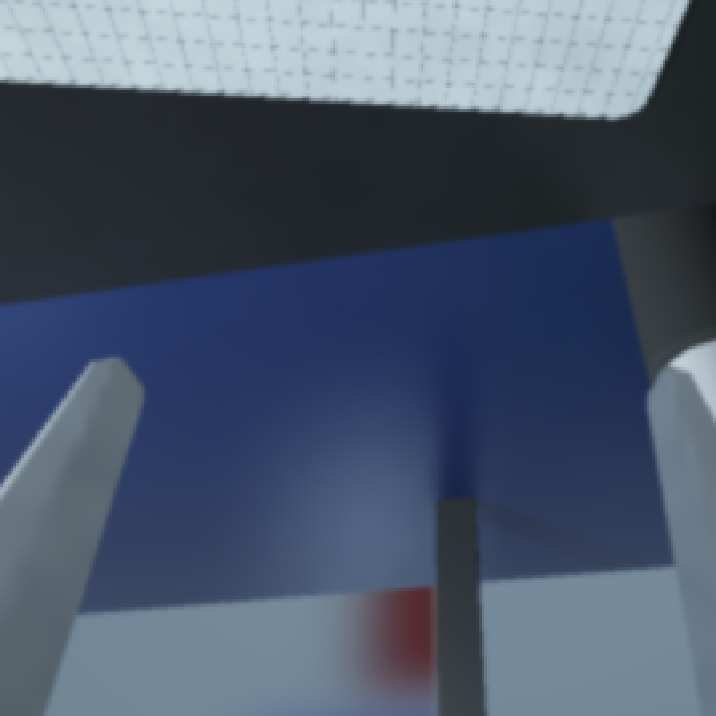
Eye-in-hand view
Between the surface at 1,456 and the surface at 584,352, which is further from where the shot was taken?

The surface at 1,456.

What's the range from the camera to the surface at 496,347?

1.84 m.

Could you estimate how far the surface at 211,113 is from the camera?

0.26 m.

Depth estimate for the surface at 373,216, please.

0.31 m.

Find the distance between the surface at 323,339 and the camera.

1.84 m.

Guess how far the surface at 169,155 is from the lens.

0.28 m.

